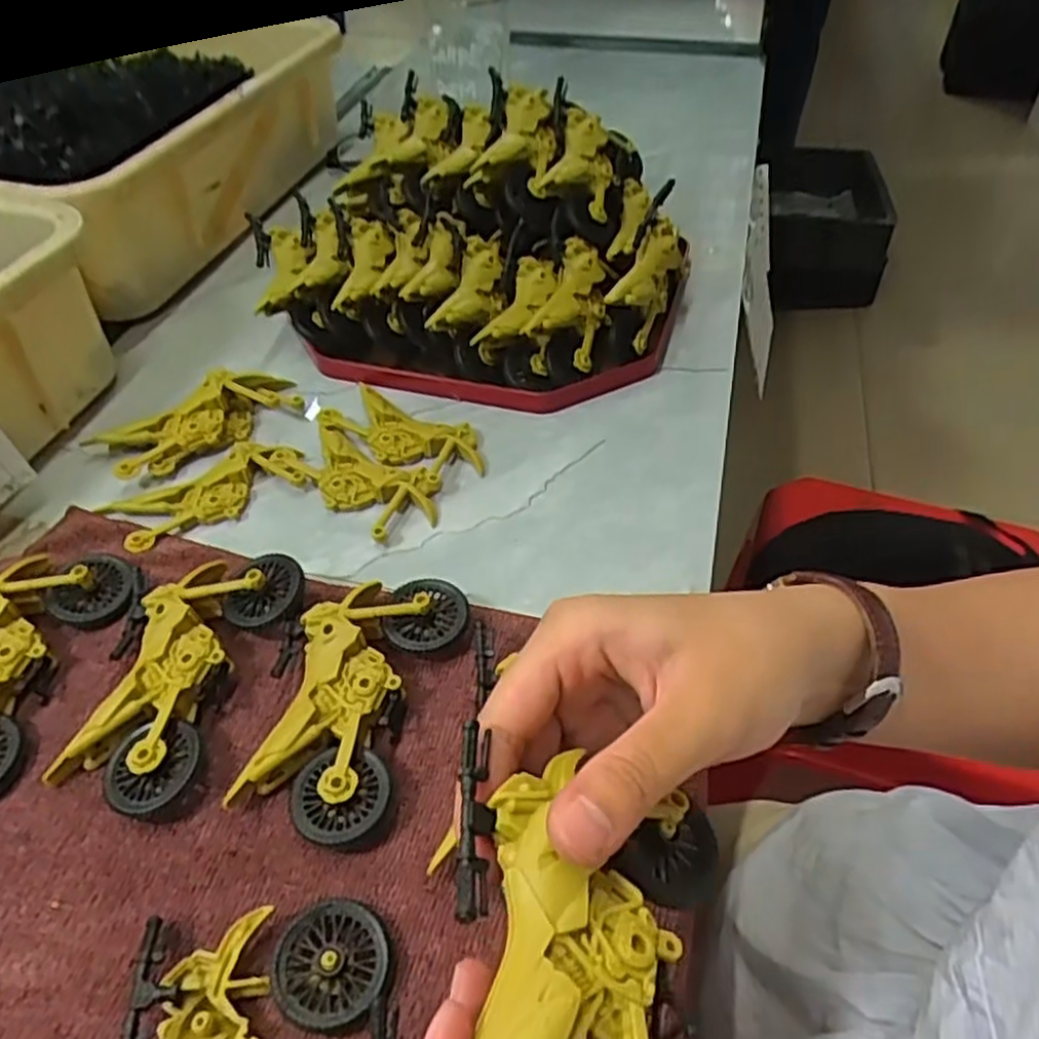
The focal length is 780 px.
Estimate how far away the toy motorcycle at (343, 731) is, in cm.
31.8
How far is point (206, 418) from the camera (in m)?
0.431
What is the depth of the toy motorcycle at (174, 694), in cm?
32.5
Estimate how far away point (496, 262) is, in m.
0.456
